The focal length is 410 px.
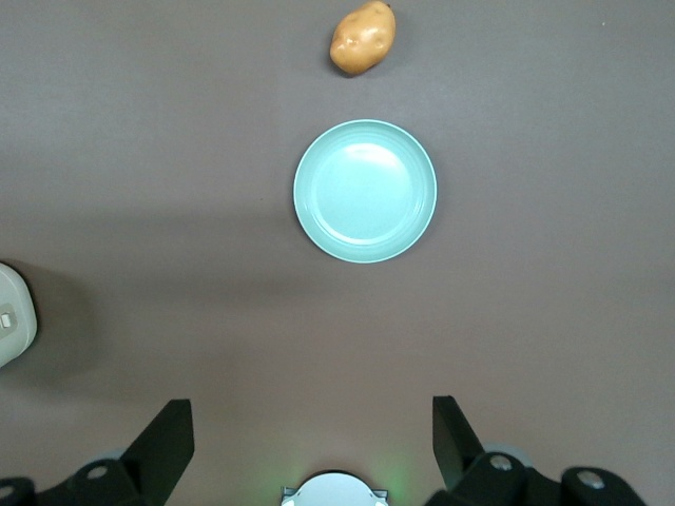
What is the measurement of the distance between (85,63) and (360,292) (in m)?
0.49

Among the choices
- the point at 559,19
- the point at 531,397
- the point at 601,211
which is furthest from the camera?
the point at 531,397

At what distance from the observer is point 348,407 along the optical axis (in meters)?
0.66

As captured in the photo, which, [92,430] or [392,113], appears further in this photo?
[92,430]

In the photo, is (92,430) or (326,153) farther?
(92,430)

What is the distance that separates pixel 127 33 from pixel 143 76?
0.185ft

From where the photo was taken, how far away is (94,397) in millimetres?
655

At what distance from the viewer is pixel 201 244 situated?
599 mm

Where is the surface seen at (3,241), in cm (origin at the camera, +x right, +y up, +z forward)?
(-50.2, 1.8, 59.7)

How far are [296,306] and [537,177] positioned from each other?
15.66 inches

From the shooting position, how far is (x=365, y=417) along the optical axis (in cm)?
66.4

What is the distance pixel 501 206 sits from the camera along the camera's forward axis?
586 millimetres

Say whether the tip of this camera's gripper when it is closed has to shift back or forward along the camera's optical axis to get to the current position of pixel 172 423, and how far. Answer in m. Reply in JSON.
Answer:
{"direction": "back", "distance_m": 0.033}

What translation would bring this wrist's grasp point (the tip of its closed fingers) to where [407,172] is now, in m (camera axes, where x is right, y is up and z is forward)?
(0.100, 0.166, 0.408)

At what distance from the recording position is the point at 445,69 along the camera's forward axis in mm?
544

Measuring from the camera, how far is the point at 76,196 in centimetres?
58.2

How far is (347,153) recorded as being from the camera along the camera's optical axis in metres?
0.56

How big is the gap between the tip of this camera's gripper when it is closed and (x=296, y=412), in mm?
551

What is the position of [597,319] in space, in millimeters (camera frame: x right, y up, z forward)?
(397, -103, 627)

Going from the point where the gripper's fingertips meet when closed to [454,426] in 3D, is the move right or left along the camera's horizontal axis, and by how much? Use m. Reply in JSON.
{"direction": "right", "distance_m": 0.041}

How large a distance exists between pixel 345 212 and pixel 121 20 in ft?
1.28

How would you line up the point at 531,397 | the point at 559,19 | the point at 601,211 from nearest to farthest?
the point at 559,19 < the point at 601,211 < the point at 531,397

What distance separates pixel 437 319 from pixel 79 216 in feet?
1.82

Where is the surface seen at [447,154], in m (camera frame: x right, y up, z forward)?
(0.148, 0.140, 0.570)

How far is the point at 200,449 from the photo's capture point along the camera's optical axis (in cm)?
67.8

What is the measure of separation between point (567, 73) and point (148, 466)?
0.64 metres

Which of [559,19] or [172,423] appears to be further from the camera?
[559,19]
